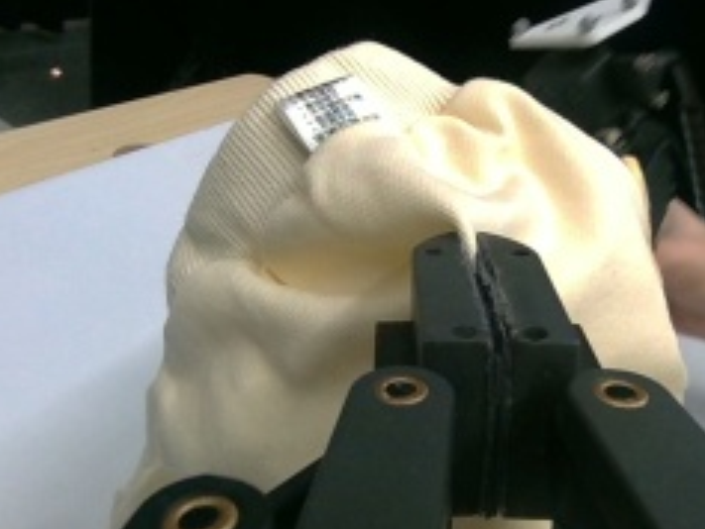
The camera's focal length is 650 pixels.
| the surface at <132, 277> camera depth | 38.9 centimeters |
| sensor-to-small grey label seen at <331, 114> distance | 15.1 centimeters |
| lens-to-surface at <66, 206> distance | 42.9 centimeters |
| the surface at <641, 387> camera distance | 7.0 centimeters |
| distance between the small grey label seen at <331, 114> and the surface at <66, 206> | 33.0 centimeters |
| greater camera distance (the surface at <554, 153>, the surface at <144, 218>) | the surface at <144, 218> |
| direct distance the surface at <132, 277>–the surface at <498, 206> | 30.8 centimeters |
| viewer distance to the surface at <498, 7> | 122.2 centimeters |
